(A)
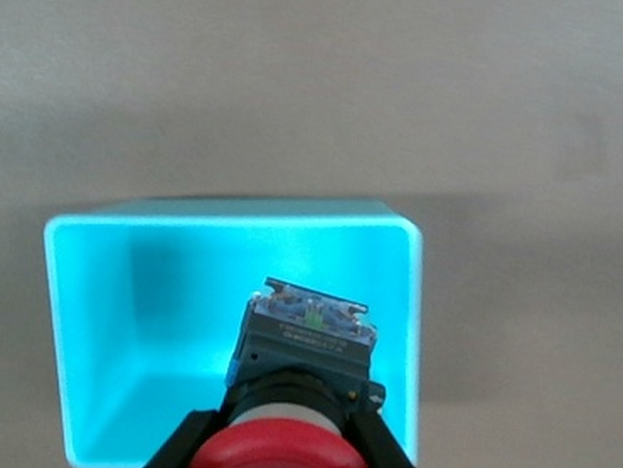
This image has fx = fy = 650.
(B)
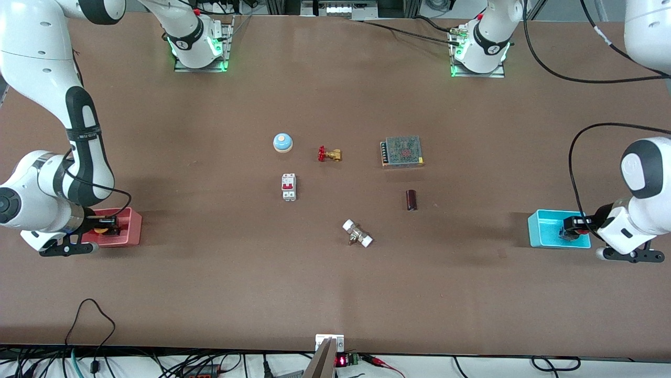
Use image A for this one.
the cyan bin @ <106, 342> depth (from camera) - 30 centimetres.
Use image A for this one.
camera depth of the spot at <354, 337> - 17 centimetres.
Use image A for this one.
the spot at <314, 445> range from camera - 12 centimetres.
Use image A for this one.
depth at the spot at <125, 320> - 32 centimetres.
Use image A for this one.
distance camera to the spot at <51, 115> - 31 centimetres.
